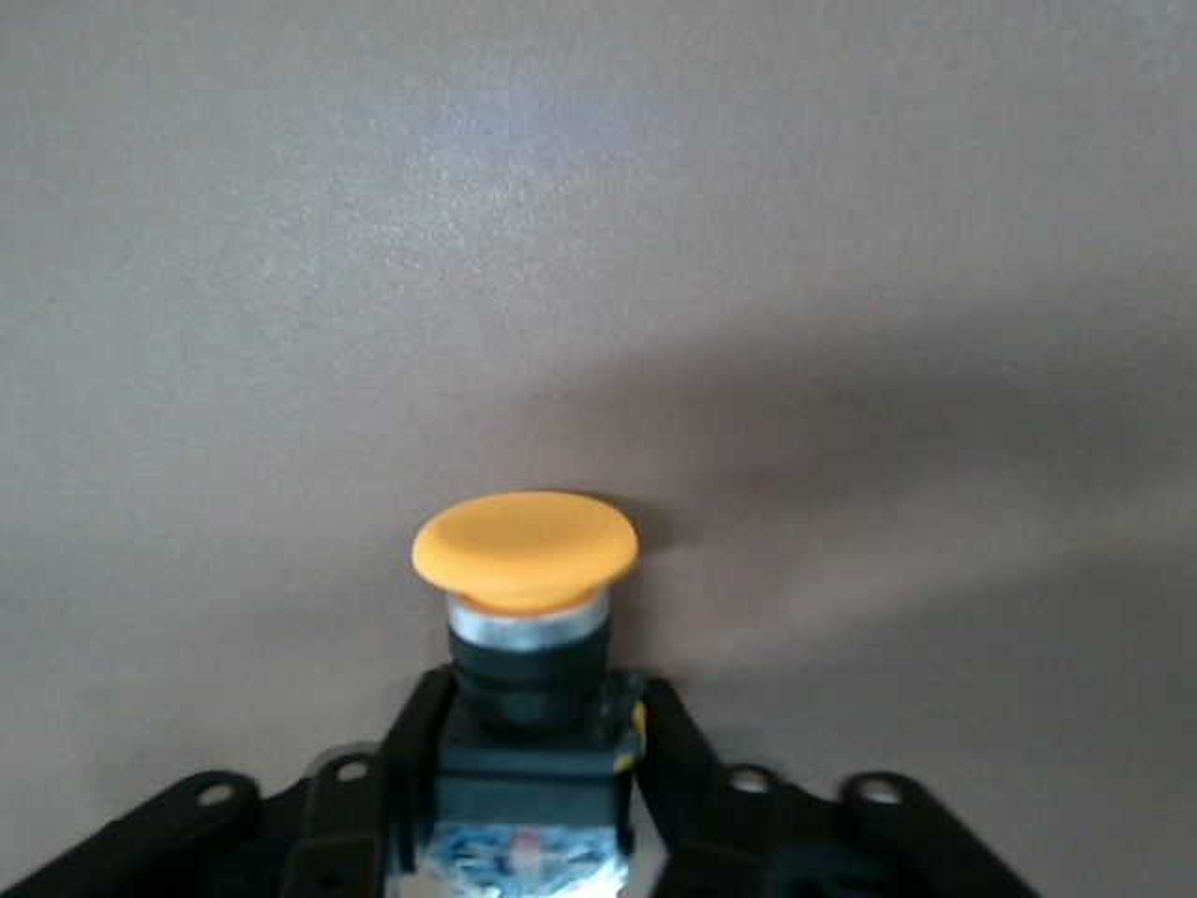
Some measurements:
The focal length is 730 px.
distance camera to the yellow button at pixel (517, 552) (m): 0.119
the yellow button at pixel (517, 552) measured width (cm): 3.8
